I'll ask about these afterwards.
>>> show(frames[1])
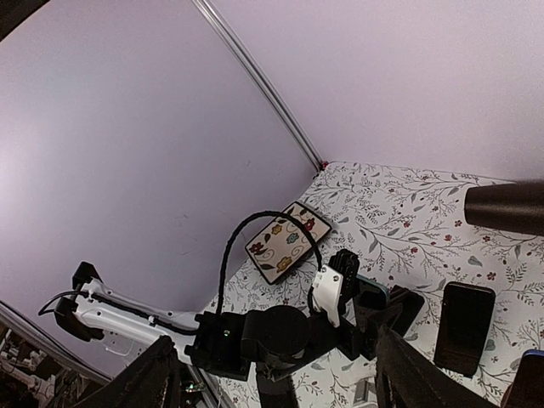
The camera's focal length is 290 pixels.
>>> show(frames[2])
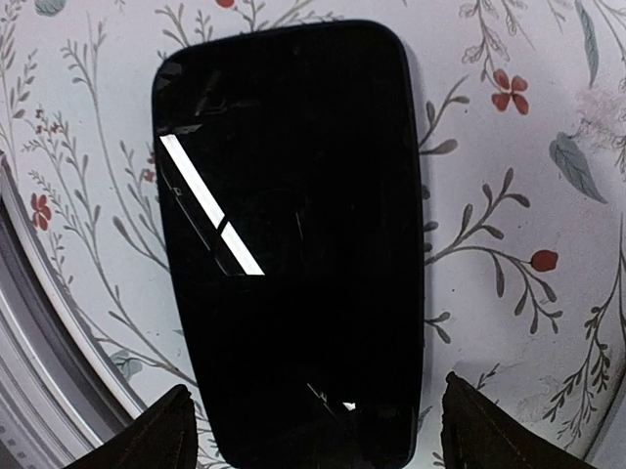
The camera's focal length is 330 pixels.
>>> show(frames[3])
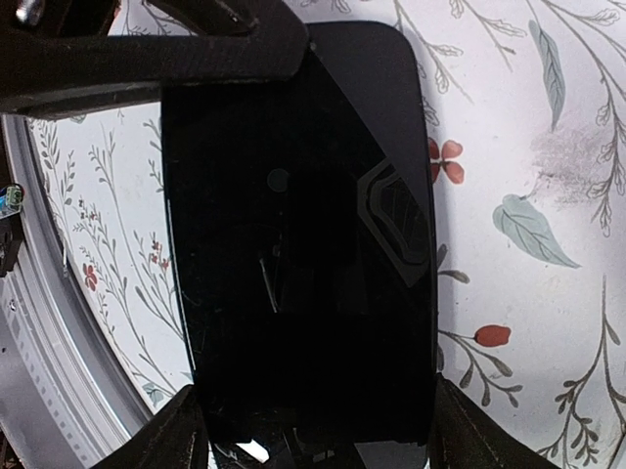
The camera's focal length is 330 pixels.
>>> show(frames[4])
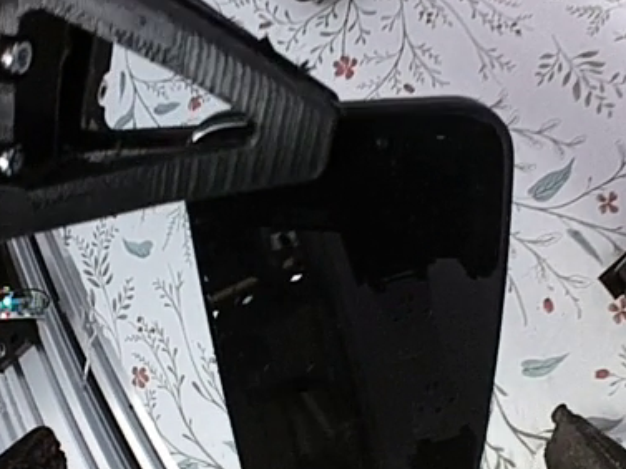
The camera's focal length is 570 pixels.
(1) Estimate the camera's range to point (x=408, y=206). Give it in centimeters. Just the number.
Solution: 12.0
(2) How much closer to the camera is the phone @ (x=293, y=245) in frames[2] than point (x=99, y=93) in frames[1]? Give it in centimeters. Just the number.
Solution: 52.3
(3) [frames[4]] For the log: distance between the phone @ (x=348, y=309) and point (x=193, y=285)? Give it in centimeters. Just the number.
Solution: 25.2
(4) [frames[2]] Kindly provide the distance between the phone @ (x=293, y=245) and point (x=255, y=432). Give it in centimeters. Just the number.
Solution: 6.9
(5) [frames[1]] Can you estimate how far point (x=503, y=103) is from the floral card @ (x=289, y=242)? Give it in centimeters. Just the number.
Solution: 60.5
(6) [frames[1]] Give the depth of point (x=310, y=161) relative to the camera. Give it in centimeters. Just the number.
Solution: 100.1
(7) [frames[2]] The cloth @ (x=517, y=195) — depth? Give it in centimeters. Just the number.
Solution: 8.8
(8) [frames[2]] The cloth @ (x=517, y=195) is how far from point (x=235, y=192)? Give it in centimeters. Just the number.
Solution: 8.3
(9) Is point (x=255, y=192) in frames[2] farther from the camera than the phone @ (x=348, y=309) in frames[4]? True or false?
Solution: false
